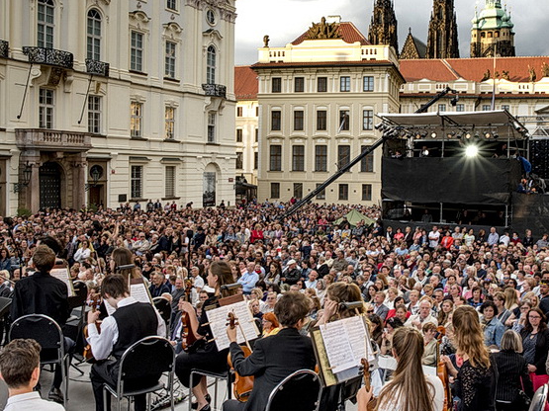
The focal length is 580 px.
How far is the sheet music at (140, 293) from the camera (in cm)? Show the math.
Edges: (129, 294), (149, 294)
True size across the line of sight ≈ 22.2 cm
Apparent size = 149 - 129 = 20 px
Distance = focal length * true size / apparent size = 580 * 22.2 / 20 = 643.8 cm
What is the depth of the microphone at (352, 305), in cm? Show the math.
Edges: (339, 304), (364, 305)
True size across the line of sight ≈ 21.0 cm
Apparent size = sqrt((364 - 339)^2 + (305 - 304)^2) = 25 px
Distance = focal length * true size / apparent size = 580 * 21.0 / 25 = 487.2 cm
